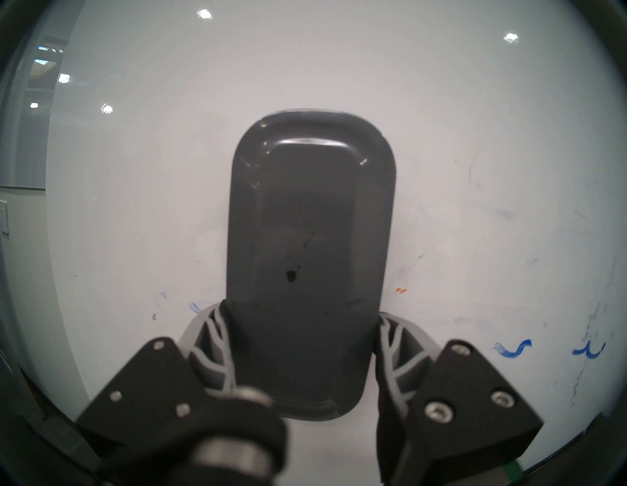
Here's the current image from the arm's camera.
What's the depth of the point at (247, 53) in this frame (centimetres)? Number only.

9.5

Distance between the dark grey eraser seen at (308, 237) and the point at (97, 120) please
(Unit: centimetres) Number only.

14.2

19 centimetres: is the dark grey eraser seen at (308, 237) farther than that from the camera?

Nope.

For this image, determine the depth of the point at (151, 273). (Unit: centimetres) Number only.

12.5

